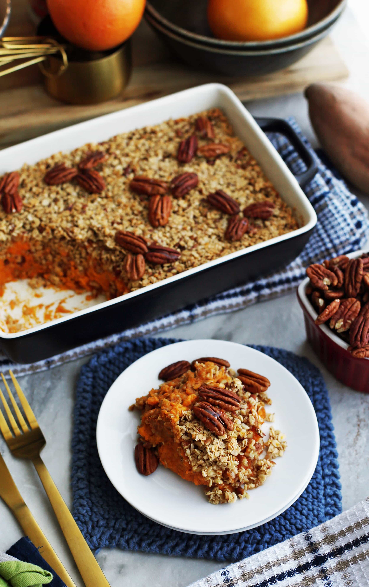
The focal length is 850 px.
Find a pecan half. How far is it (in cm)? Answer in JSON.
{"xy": [219, 397], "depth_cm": 61.2}
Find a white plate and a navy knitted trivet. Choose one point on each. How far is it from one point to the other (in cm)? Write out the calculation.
White plate: at (182, 493), depth ~ 61.6 cm
Navy knitted trivet: at (156, 537), depth ~ 61.7 cm
Offset across the image ~ 3.8 cm
Depth offset = 61.7 - 61.6 = 0.1 cm
Straight-line distance = sqrt(offset across the image**2 + depth offset**2) = sqrt(3.8**2 + 0.1**2) = 3.8 cm
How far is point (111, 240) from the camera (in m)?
0.706
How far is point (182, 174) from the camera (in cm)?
74.3
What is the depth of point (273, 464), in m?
0.612
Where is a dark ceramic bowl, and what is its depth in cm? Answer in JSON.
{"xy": [235, 56], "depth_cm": 77.1}
